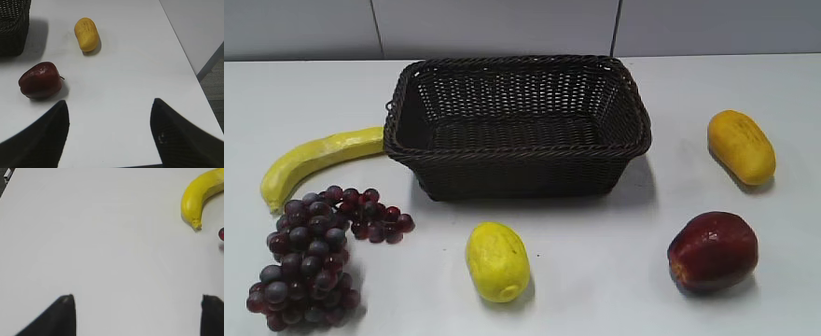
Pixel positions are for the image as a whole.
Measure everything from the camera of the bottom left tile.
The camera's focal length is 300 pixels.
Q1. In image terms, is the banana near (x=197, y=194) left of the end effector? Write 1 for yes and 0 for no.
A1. 0

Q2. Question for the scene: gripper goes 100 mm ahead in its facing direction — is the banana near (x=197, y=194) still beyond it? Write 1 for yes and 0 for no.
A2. 1

